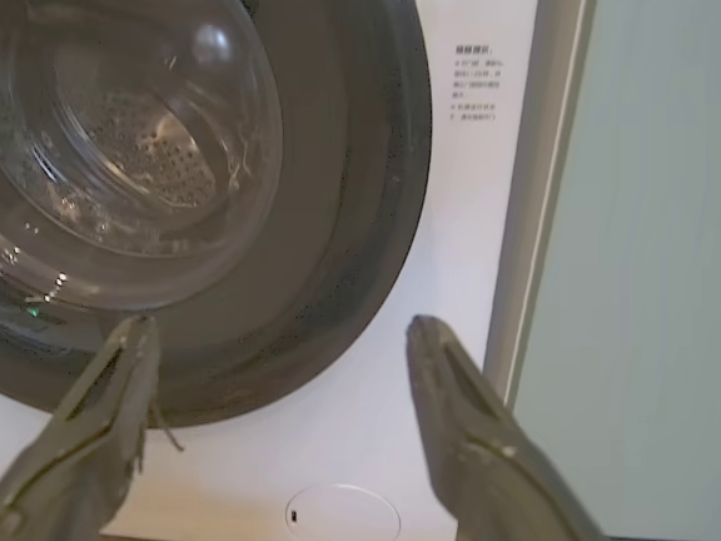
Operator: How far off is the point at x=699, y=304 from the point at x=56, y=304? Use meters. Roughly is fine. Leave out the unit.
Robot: 0.49
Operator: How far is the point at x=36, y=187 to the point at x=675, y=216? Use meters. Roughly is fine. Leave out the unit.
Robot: 0.47
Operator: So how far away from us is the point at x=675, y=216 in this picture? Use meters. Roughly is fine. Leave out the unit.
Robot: 0.46
